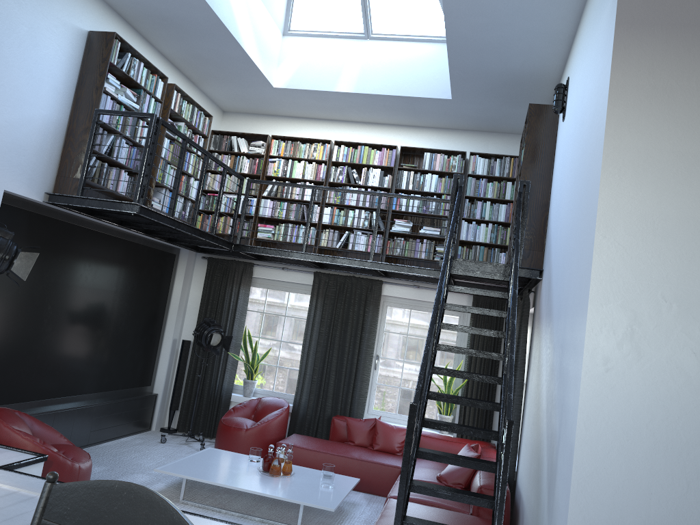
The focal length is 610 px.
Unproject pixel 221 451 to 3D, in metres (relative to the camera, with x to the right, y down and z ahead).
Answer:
(-1.36, 2.25, 6.40)

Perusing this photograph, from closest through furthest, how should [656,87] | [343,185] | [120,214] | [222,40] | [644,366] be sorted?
1. [644,366]
2. [656,87]
3. [120,214]
4. [222,40]
5. [343,185]

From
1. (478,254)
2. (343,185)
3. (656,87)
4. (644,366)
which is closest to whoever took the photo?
(644,366)

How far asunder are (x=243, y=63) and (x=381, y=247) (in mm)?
2805

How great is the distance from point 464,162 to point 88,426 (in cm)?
540

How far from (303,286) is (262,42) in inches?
127

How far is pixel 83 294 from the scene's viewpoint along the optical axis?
641 cm

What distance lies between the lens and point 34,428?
4.96 metres

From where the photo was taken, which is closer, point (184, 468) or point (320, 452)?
point (184, 468)

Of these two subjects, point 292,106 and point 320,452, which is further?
point 292,106

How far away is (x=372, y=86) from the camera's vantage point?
7342 millimetres

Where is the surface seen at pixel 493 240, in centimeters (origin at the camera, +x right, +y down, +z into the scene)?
(178, 3, 751)

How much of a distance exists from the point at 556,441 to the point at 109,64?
4.99 meters

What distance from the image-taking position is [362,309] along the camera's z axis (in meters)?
7.84

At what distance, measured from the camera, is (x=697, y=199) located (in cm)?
305

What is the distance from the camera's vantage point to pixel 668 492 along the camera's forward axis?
2860mm

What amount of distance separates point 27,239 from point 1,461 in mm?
2215

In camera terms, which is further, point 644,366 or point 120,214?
point 120,214

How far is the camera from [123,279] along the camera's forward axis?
7087 mm

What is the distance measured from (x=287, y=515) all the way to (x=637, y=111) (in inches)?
172

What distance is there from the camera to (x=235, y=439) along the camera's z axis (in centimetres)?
700

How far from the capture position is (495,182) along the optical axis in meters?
7.63

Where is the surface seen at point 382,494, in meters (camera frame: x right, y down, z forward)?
(0.35, 2.75, 6.49)
